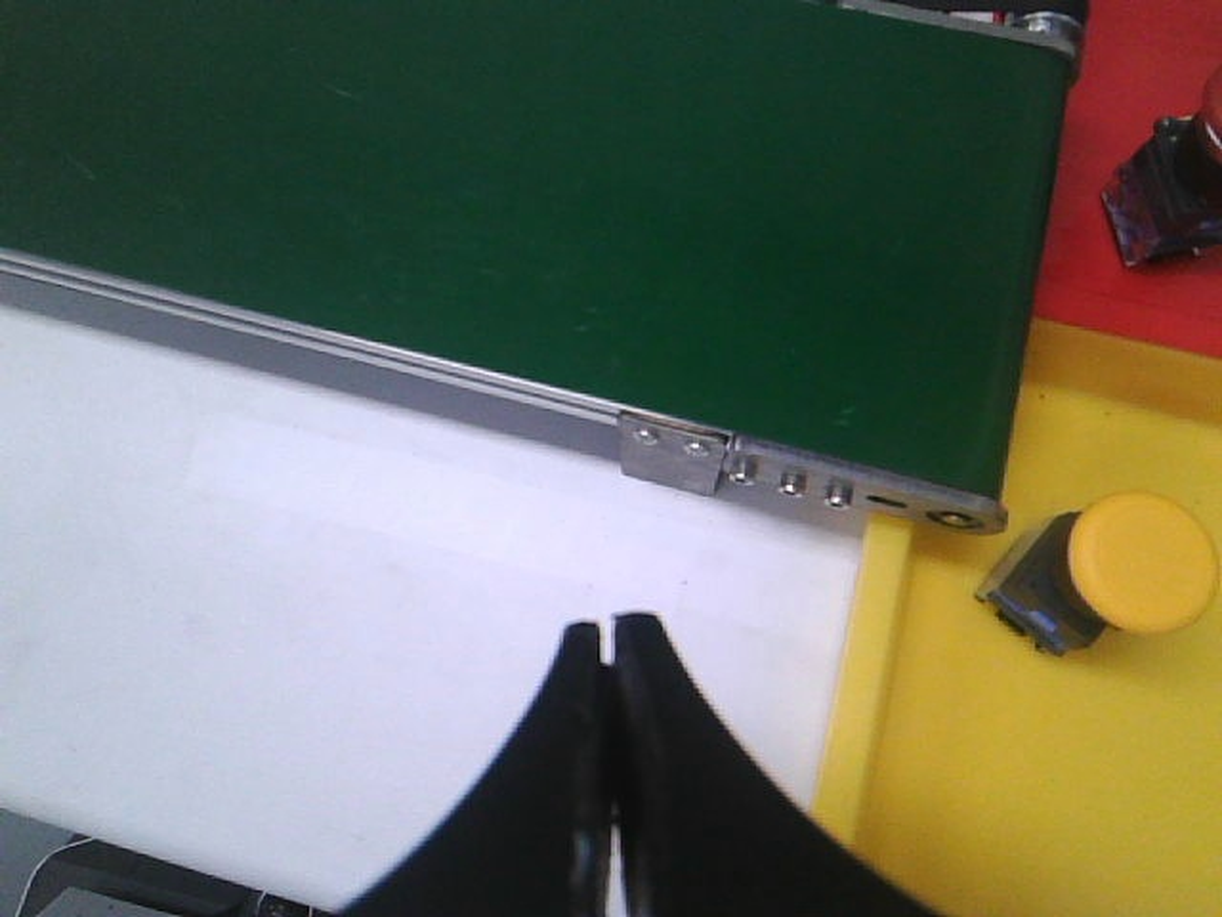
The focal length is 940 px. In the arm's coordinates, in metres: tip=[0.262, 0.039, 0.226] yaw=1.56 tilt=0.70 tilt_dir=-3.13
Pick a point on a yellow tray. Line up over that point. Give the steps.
Yellow tray: at (1007, 778)
Spot straight below the gripper: (638, 741)
Error right in the picture ≈ 0.118 m
Error up in the picture ≈ -0.013 m
Picture right, in the arm's axes = (cos(yaw), sin(yaw)) = (cos(1.56), sin(1.56)) = (0.011, 1.000)
Picture up, in the arm's axes = (-sin(yaw), cos(yaw)) = (-1.000, 0.011)
Move = error right × picture right + error up × picture up = 0.118 × (0.011, 1.000) + (-0.013) × (-1.000, 0.011) = (0.014, 0.118) m
New position = tip + move = (0.262, 0.039) + (0.014, 0.118) = (0.276, 0.157) m
Length of the move = √(0.014² + 0.118²) = 0.119 m
Lined up already (within 0.02 m)? 0.119 ≥ 0.02, so no
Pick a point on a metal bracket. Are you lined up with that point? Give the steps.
Metal bracket: at (673, 453)
Spot straight below the gripper: (638, 741)
Error right in the picture ≈ 0.013 m
Error up in the picture ≈ 0.083 m
Picture right, in the arm's axes = (cos(yaw), sin(yaw)) = (cos(1.56), sin(1.56)) = (0.011, 1.000)
Picture up, in the arm's axes = (-sin(yaw), cos(yaw)) = (-1.000, 0.011)
Move = error right × picture right + error up × picture up = 0.013 × (0.011, 1.000) + 0.083 × (-1.000, 0.011) = (-0.083, 0.014) m
New position = tip + move = (0.262, 0.039) + (-0.083, 0.014) = (0.179, 0.053) m
Length of the move = √((-0.083)² + 0.014²) = 0.084 m
Lined up (within 0.02 m)? 0.084 ≥ 0.02, so no
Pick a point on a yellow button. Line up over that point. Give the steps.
Yellow button: at (1142, 558)
Spot straight below the gripper: (638, 741)
Error right in the picture ≈ 0.136 m
Error up in the picture ≈ 0.042 m
Picture right, in the arm's axes = (cos(yaw), sin(yaw)) = (cos(1.56), sin(1.56)) = (0.011, 1.000)
Picture up, in the arm's axes = (-sin(yaw), cos(yaw)) = (-1.000, 0.011)
Move = error right × picture right + error up × picture up = 0.136 × (0.011, 1.000) + 0.042 × (-1.000, 0.011) = (-0.041, 0.136) m
New position = tip + move = (0.262, 0.039) + (-0.041, 0.136) = (0.221, 0.175) m
Length of the move = √((-0.041)² + 0.136²) = 0.142 m
Lined up already (within 0.02 m)? 0.142 ≥ 0.02, so no
